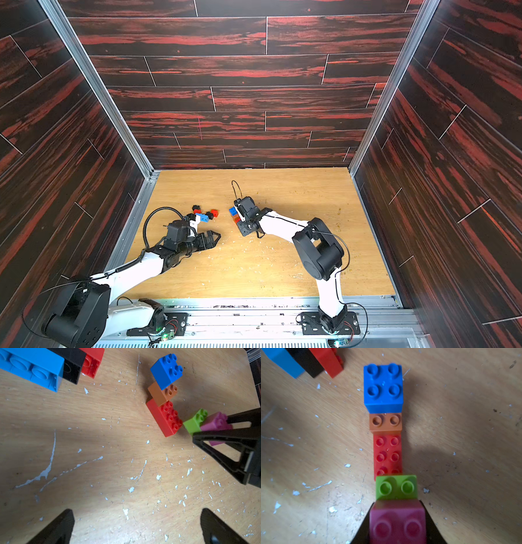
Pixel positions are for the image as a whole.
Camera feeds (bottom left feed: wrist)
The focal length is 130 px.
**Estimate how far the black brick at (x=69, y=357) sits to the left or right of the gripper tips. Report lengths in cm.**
It's 6.5 cm left.

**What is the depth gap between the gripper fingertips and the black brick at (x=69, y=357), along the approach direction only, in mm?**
89 mm.

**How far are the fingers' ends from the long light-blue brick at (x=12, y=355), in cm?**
It measures 16.0 cm.

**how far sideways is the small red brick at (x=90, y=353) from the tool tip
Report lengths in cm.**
Maybe 4.8 cm left.

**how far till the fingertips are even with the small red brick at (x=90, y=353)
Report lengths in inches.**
Estimated 4.2 in.

